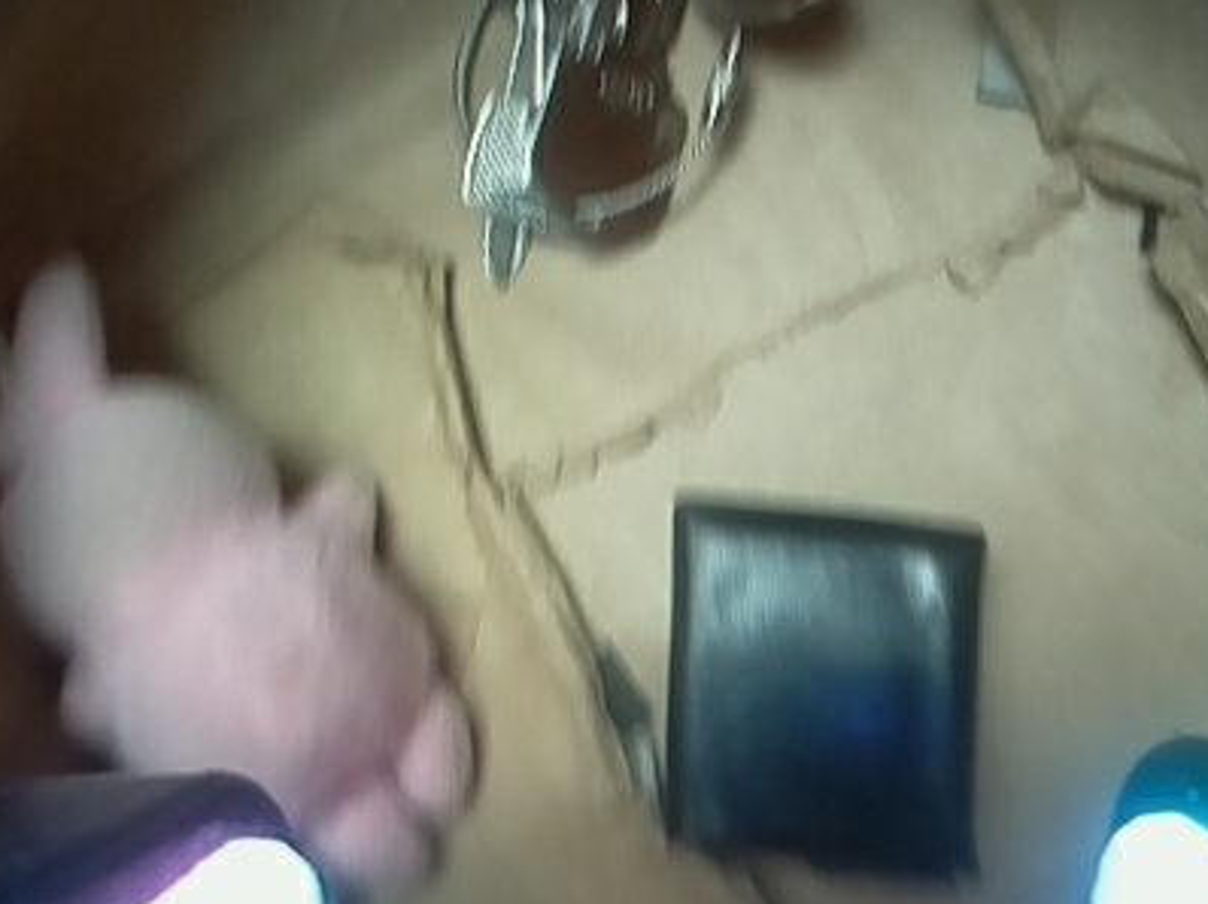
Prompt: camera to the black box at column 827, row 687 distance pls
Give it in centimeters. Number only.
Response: 13.6

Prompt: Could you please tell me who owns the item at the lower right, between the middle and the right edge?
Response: I'm sorry, but the photo can't tell me who owns it.

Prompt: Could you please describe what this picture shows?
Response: A blurry view looks down on a crumpled tan surface with a pink, toy-like object on the left, a shiny black square item at the lower right, and some metallic items at the top, with two glowing tips at the bottom corners.

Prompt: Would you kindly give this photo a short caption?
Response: Assorted items on crumpled tan material

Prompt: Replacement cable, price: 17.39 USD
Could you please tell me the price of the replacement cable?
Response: The replacement cable costs 17.39 USD.

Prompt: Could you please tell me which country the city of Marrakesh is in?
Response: Marrakesh is in Morocco.

